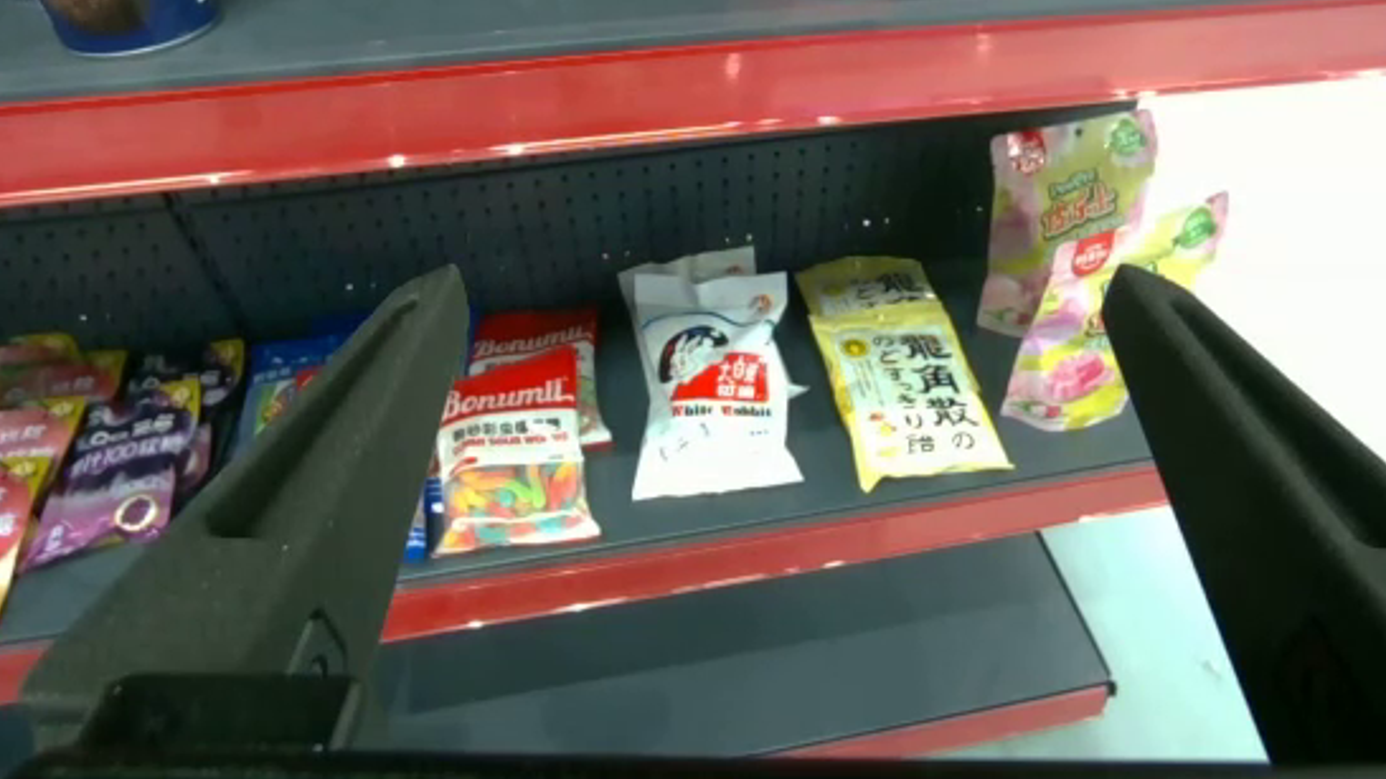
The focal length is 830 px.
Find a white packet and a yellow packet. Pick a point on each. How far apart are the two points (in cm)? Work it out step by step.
White packet: pixel (704, 323), depth ≈ 76.1 cm
Yellow packet: pixel (912, 412), depth ≈ 75.8 cm
Gap across the image ≈ 20.6 cm
Depth gap = 76.1 − 75.8 = 0.3 cm
Distance = √(gap across the image² + depth gap²) = √(20.6² + 0.3²) = 20.6 cm
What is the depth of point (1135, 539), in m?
1.279
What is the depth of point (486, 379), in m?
0.750
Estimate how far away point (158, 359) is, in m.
0.798
